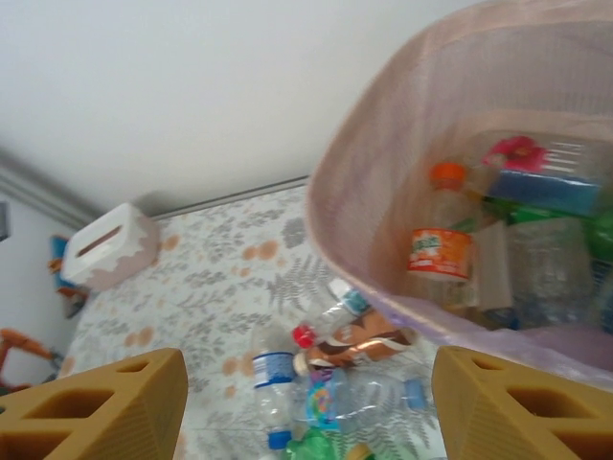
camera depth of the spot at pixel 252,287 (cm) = 65
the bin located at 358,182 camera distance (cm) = 31
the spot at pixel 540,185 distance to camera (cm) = 33
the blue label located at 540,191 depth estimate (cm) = 33
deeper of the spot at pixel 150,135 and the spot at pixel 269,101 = spot at pixel 150,135
